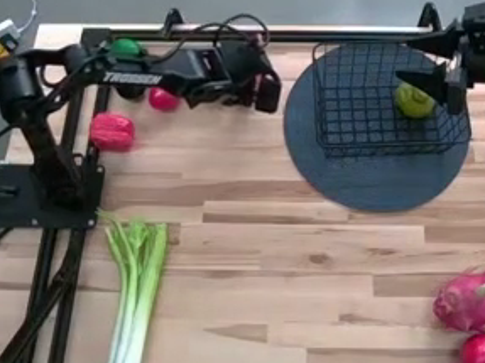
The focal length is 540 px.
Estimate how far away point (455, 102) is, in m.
0.69
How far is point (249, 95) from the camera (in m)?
1.03
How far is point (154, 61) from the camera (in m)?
0.81
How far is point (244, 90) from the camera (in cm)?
102.0
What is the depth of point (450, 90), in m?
0.69
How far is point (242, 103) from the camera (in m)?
1.05
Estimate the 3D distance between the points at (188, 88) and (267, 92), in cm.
19.2
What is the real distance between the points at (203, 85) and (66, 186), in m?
0.30
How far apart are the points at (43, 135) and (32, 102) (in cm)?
10.4
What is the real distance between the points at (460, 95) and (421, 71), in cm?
7.0
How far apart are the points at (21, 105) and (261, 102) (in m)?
0.43
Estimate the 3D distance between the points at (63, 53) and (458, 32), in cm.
55.7
